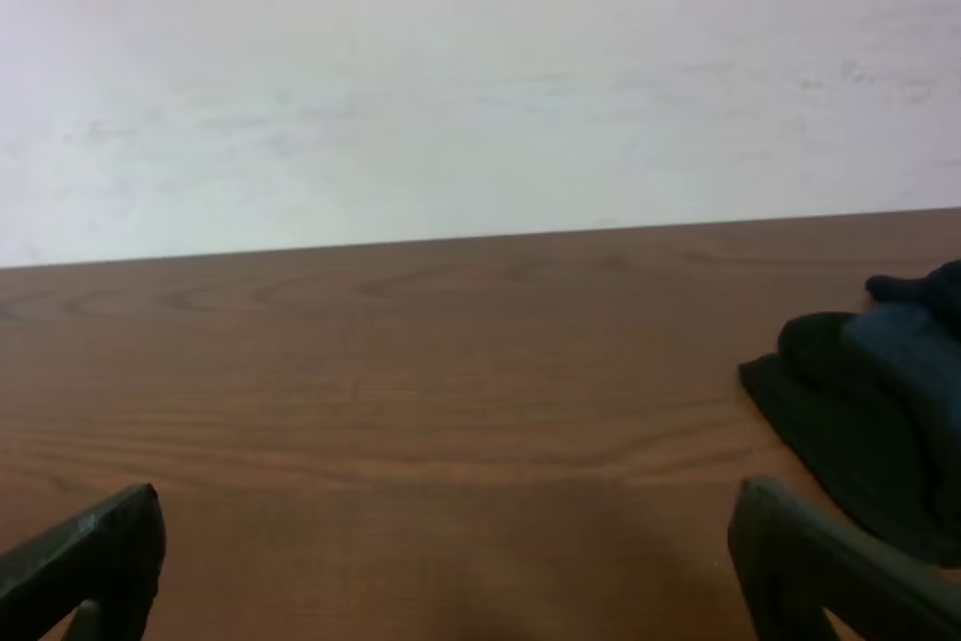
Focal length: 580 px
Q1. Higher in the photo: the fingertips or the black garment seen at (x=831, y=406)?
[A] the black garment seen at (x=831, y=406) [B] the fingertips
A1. A

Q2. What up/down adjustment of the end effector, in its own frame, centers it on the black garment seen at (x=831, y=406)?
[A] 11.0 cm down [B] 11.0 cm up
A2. A

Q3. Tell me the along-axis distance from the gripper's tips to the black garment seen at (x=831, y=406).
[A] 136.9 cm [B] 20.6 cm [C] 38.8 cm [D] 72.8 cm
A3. B

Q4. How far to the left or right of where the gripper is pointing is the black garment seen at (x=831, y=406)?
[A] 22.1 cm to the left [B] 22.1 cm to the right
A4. B

